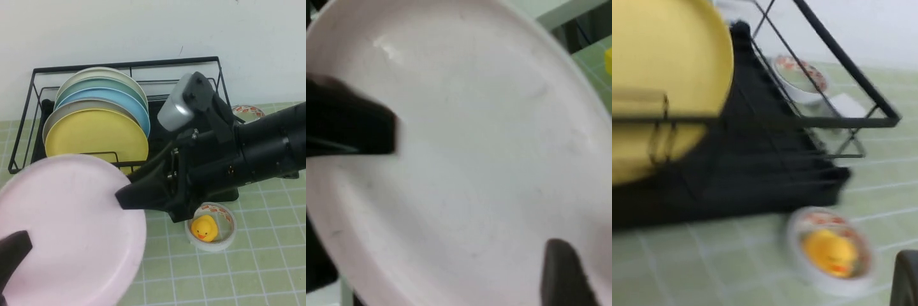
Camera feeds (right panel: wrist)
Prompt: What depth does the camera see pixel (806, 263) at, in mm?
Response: Depth: 485 mm.

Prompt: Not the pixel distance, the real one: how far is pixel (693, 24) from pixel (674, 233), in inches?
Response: About 7.5 in apart.

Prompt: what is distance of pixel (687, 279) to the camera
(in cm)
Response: Estimated at 44.8 cm.

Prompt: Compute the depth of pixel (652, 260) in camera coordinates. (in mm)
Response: Looks like 447 mm.

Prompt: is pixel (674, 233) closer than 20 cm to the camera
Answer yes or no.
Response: no

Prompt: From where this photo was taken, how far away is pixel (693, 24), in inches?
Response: Somewhere near 16.7 in.

